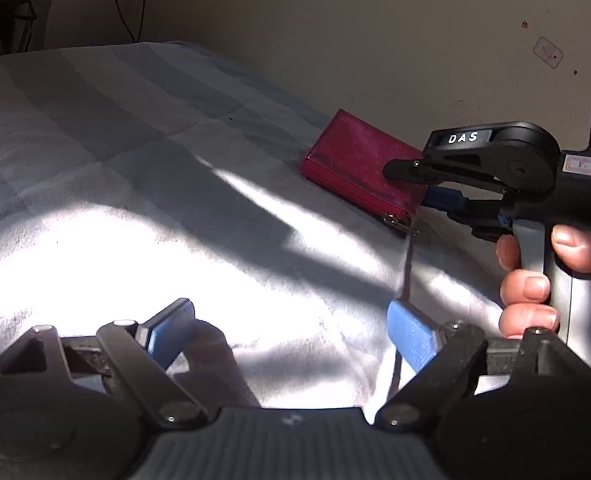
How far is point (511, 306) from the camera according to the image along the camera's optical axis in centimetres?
19.1

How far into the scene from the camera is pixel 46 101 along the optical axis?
217 millimetres

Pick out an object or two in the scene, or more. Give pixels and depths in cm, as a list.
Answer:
- striped grey-blue bedsheet [74, 176]: 18.1 cm

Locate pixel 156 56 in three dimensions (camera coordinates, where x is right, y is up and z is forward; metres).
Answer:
(-0.153, 0.200, 0.354)

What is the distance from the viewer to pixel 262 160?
28.3 centimetres

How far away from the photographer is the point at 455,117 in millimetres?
386

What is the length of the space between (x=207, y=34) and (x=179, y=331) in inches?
18.01

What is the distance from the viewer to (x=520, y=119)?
1.167 feet

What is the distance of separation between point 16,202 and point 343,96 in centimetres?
37.5

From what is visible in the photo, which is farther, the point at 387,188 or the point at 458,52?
the point at 458,52

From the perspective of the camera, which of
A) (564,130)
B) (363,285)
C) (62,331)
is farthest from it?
(564,130)

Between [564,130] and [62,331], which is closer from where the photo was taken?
[62,331]

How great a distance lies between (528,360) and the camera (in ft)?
0.249

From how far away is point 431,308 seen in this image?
9.12 inches

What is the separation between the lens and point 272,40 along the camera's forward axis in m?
0.422

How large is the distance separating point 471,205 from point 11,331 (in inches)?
12.74

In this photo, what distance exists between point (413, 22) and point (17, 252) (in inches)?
16.55

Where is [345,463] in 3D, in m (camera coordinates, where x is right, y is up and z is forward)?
(0.008, -0.036, 0.052)
